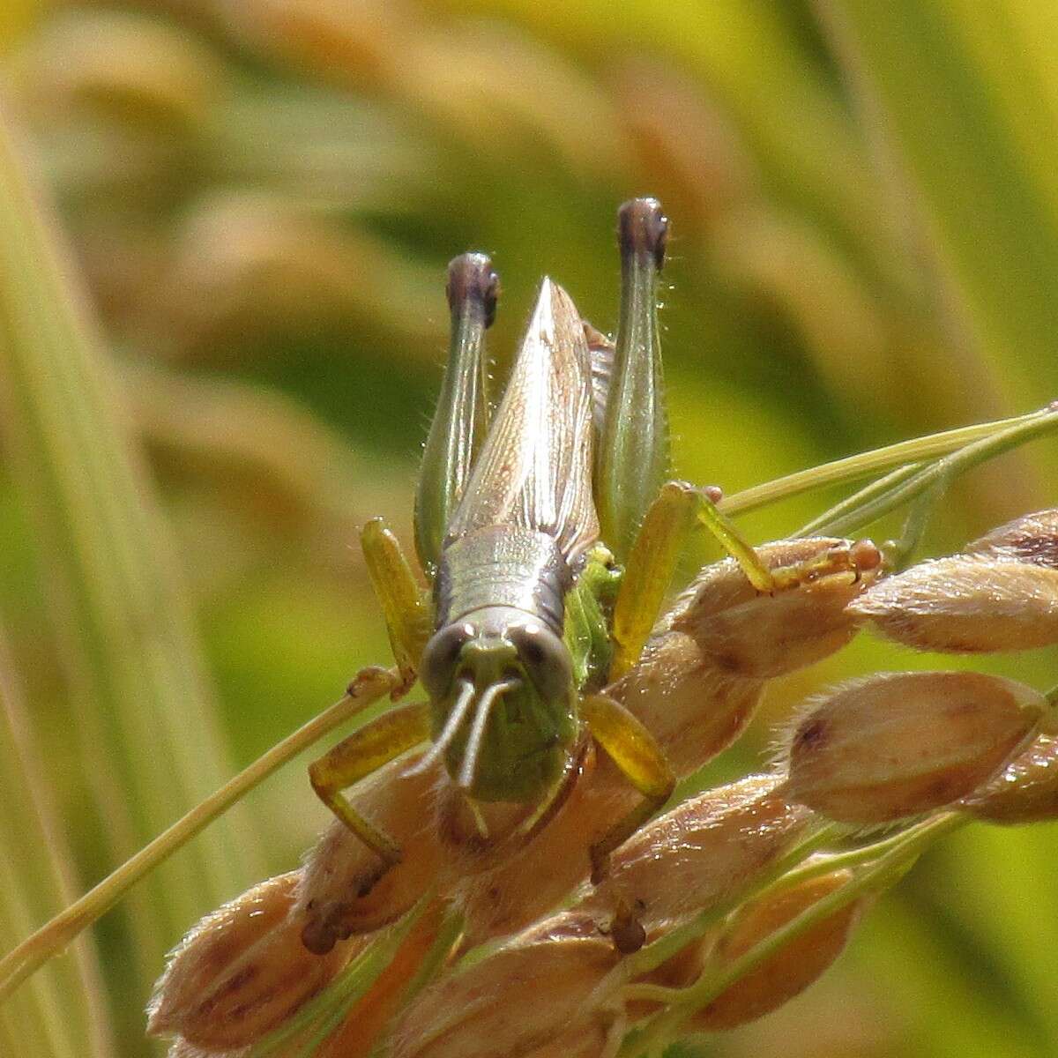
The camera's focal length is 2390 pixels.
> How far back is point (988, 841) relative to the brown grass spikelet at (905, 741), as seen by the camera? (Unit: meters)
0.036 meters
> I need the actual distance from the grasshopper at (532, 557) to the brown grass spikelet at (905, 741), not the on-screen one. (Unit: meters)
0.017 meters
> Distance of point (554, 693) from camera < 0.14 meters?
Yep
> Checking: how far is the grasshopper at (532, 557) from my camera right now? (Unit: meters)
0.070 meters
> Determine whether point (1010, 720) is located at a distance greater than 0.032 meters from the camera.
Yep
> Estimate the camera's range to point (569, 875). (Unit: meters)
0.058 meters
